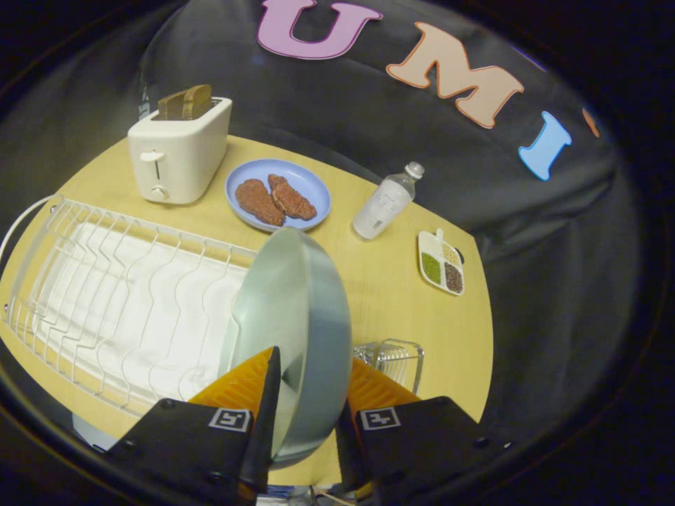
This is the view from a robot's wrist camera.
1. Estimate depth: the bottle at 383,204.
357 mm
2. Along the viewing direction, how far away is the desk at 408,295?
405 mm
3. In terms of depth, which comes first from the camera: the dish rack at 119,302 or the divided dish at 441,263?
the dish rack
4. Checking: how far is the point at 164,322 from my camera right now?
212 mm
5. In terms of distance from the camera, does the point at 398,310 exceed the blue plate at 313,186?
no
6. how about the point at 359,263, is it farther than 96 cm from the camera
no
